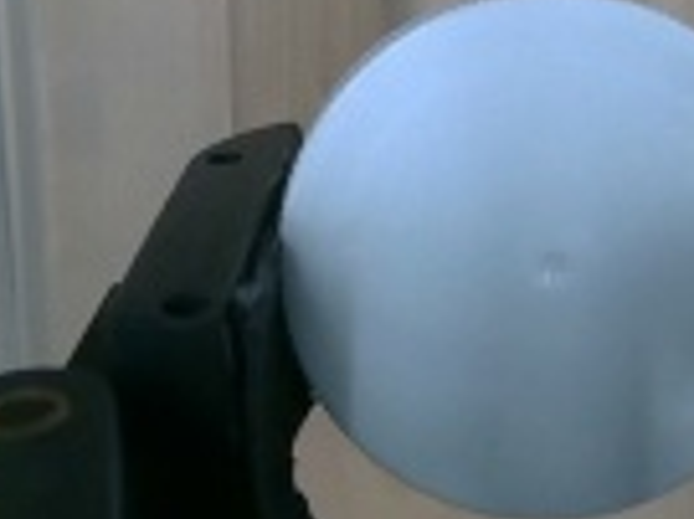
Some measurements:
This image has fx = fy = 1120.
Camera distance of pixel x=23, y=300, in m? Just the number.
0.208

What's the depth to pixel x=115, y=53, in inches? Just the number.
7.4

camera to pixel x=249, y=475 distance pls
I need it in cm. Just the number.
7.6

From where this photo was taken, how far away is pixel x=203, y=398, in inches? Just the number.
2.9

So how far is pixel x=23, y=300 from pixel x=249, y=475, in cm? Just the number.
14.1

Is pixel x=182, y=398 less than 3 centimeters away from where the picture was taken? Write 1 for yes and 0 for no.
0

